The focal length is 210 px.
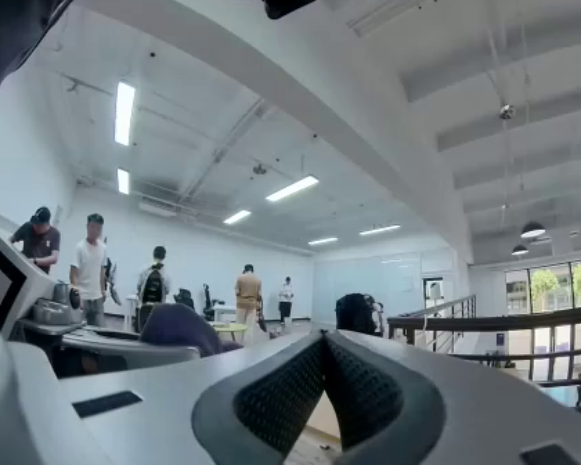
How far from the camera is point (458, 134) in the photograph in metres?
2.508

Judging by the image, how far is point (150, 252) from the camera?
4.740 m

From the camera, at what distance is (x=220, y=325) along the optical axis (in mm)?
2270

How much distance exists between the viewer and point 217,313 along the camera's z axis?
3.738m

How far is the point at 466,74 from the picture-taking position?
145.1cm
